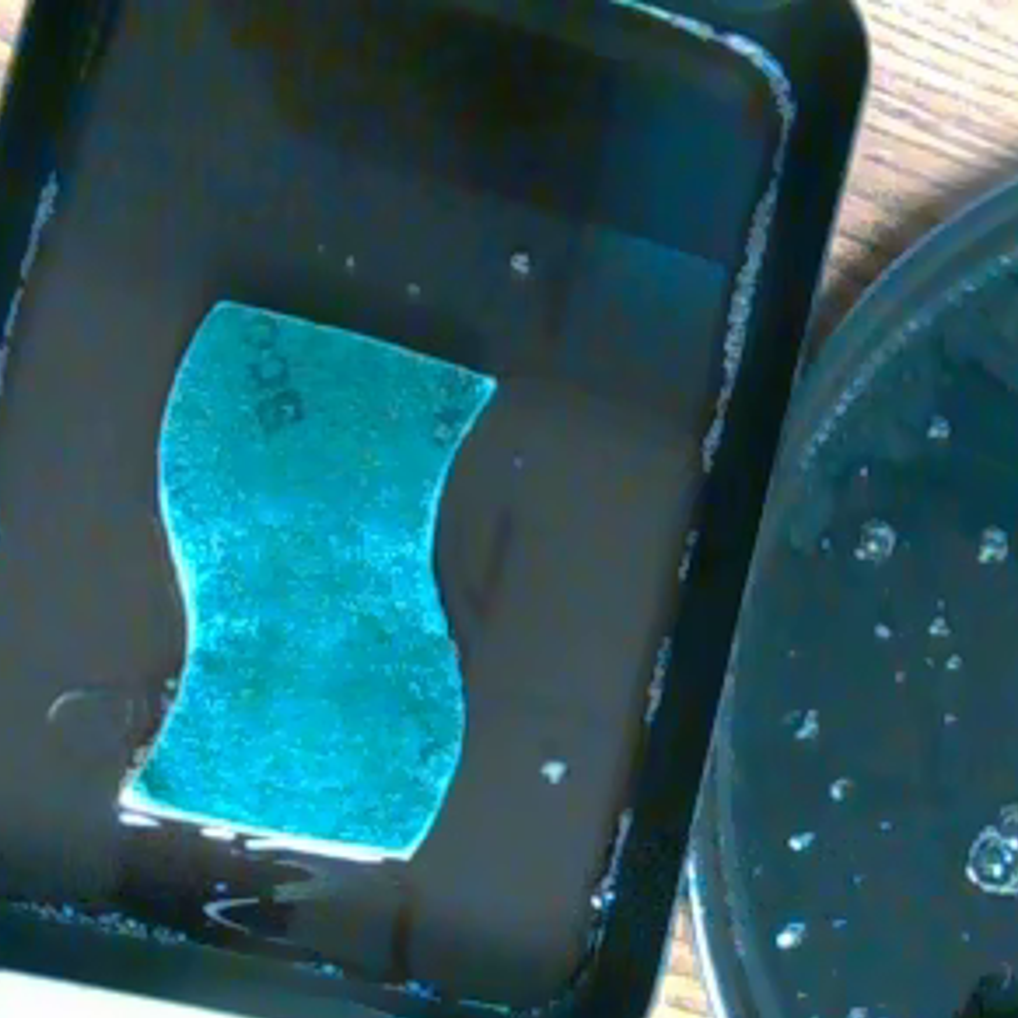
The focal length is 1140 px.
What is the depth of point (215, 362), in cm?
26.9
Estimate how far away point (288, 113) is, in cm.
28.2
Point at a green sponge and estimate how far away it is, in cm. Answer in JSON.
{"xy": [316, 575], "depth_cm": 27.2}
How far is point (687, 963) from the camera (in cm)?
29.8
